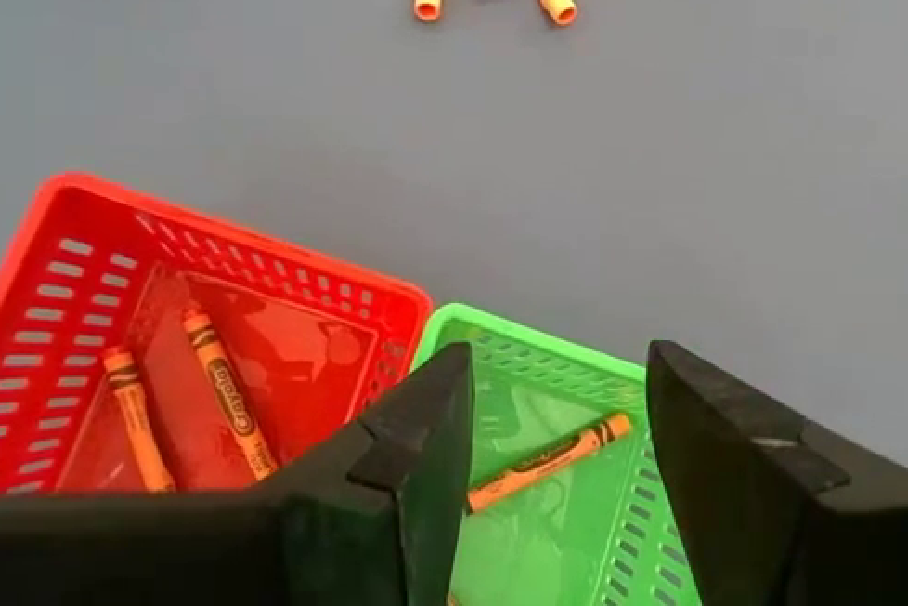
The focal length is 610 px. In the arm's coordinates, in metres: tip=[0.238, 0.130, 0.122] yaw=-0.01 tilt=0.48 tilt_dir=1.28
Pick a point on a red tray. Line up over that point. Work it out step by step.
Red tray: pixel (298, 350)
Spot straight below the gripper: (505, 352)
Offset right in the picture ≈ -0.072 m
Offset up in the picture ≈ -0.001 m
Picture right, in the arm's axes = (cos(yaw), sin(yaw)) = (cos(-0.01), sin(-0.01)) = (1.000, -0.010)
Picture up, in the arm's axes = (-sin(yaw), cos(yaw)) = (0.010, 1.000)
Move = offset right × picture right + offset up × picture up = -0.072 × (1.000, -0.010) + (-0.001) × (0.010, 1.000) = (-0.072, 0.000) m
New position = tip + move = (0.238, 0.130) + (-0.072, 0.000) = (0.166, 0.130) m
Distance to move = √((-0.072)² + 0.000²) = 0.072 m
Lined up to begin with (within 0.02 m)? 0.072 ≥ 0.02, so no
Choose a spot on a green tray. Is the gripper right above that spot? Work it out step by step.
Green tray: pixel (531, 402)
Spot straight below the gripper: (505, 352)
Offset right in the picture ≈ 0.017 m
Offset up in the picture ≈ -0.021 m
Picture right, in the arm's axes = (cos(yaw), sin(yaw)) = (cos(-0.01), sin(-0.01)) = (1.000, -0.010)
Picture up, in the arm's axes = (-sin(yaw), cos(yaw)) = (0.010, 1.000)
Move = offset right × picture right + offset up × picture up = 0.017 × (1.000, -0.010) + (-0.021) × (0.010, 1.000) = (0.017, -0.021) m
New position = tip + move = (0.238, 0.130) + (0.017, -0.021) = (0.255, 0.109) m
Distance to move = √(0.017² + (-0.021)²) = 0.027 m
Lined up (within 0.02 m)? 0.027 ≥ 0.02, so no
